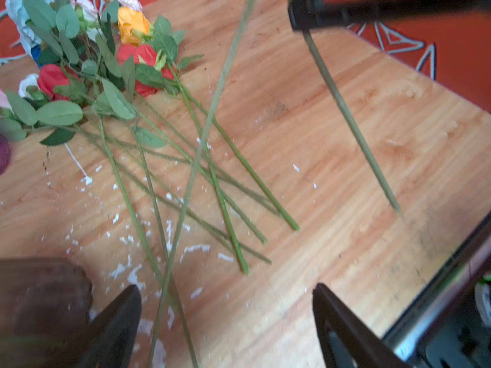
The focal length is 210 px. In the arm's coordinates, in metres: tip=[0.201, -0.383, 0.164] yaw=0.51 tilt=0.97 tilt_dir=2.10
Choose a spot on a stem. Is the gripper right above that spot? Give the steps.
Stem: pixel (227, 67)
Spot straight below the gripper: (227, 297)
Gap right in the image ≈ 0.006 m
Gap up in the image ≈ 0.359 m
Image right, in the arm's axes = (cos(yaw), sin(yaw)) = (cos(0.51), sin(0.51)) = (0.873, 0.488)
Image up, in the arm's axes = (-sin(yaw), cos(yaw)) = (-0.488, 0.873)
Move = gap right × image right + gap up × image up = 0.006 × (0.873, 0.488) + 0.359 × (-0.488, 0.873) = (-0.170, 0.316) m
Goal = tip + move = (0.201, -0.383) + (-0.170, 0.316) = (0.031, -0.067) m
Distance to move = √((-0.170)² + 0.316²) = 0.359 m
Lined up (within 0.02 m)? 0.359 ≥ 0.02, so no
